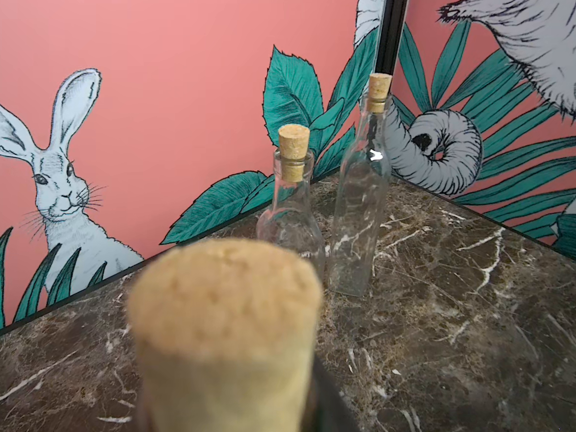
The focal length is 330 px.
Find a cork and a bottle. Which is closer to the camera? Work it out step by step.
Cork: pixel (293, 133), depth: about 23.2 cm
Bottle: pixel (362, 180), depth: about 37.1 cm
Compare the depths: 23.2 < 37.1
Closer: cork
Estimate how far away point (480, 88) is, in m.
0.605
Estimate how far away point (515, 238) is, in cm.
54.0
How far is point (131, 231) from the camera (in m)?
0.523
